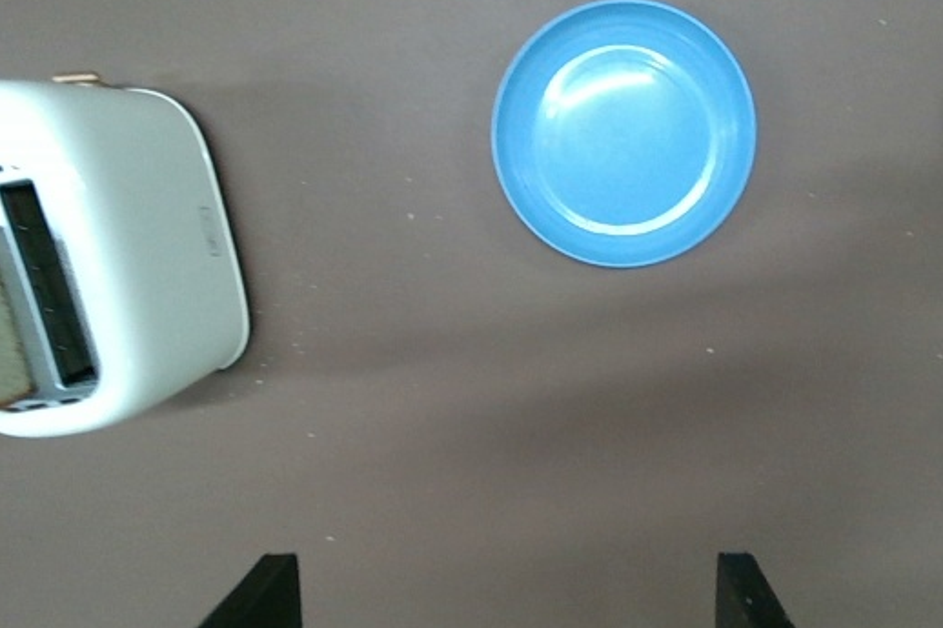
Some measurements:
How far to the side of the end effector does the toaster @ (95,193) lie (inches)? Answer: left: 11 inches
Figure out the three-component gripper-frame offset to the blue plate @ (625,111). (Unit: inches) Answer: right: 3 inches, up: 7 inches and forward: 16 inches
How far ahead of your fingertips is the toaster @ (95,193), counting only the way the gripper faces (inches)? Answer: 11 inches
